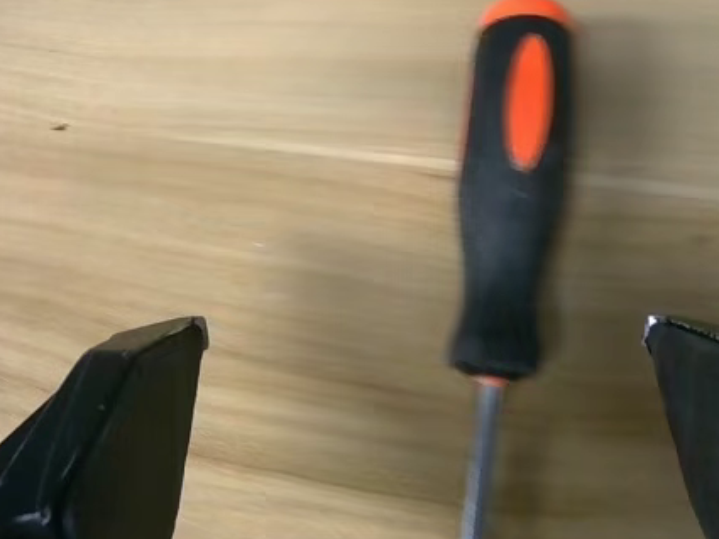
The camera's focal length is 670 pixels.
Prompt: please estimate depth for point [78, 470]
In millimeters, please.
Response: approx. 63 millimeters

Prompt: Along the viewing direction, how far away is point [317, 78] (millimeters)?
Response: approx. 178 millimeters

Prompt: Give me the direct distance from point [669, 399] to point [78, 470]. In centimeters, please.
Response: approx. 8.0 centimeters

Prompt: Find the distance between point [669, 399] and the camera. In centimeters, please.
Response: approx. 9.7 centimeters

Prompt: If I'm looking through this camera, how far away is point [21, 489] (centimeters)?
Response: approx. 6.2 centimeters

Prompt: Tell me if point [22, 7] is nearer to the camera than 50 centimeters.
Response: yes

